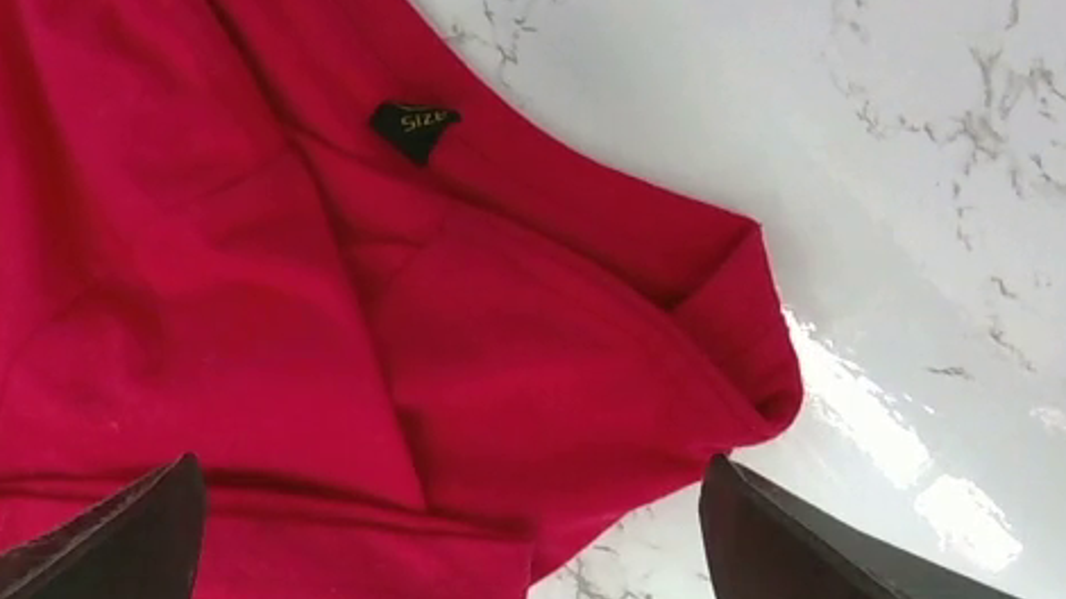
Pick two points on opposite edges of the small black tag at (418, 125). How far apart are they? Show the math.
Real size ≈ 1.5 cm
Endpoints: (386, 103), (439, 140)
Apparent size = √((439 - 386)² + (140 - 103)²) = 65 px
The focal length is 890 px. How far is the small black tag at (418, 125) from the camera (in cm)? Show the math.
Distance = focal length · real size / apparent size = 890 · 1.5 / 65 = 20.5 cm
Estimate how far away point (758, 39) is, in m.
0.195
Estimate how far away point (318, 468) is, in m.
0.218
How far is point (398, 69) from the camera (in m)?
0.205
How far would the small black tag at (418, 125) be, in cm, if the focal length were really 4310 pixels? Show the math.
Distance = focal length · real size / apparent size = 4310 · 1.5 / 65 = 99.5 cm
